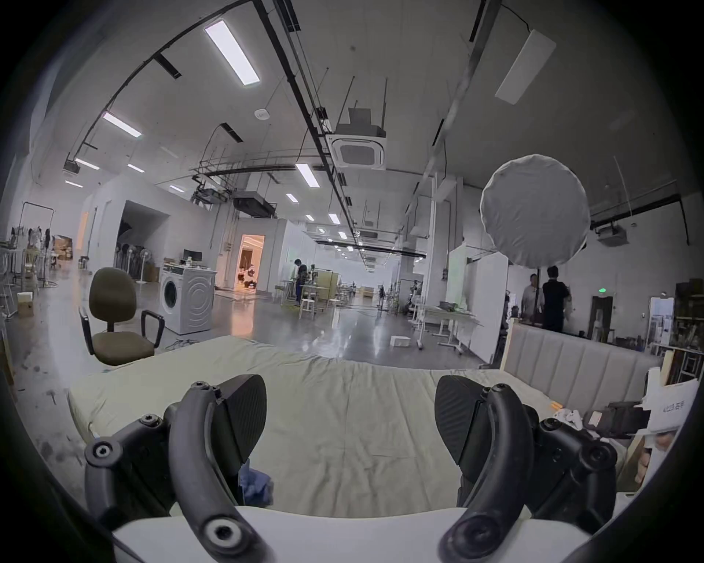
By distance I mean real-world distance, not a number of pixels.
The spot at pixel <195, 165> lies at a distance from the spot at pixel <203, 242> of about 2.91 m.
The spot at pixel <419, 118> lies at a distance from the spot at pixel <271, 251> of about 6.28 m.
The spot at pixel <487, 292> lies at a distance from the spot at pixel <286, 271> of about 6.37 m.
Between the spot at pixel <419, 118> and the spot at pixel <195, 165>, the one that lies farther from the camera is the spot at pixel <195, 165>.
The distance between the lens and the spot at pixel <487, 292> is 3.06 m.
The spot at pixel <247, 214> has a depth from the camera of 6.92 m.
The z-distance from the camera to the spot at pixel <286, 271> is 7.36 m.
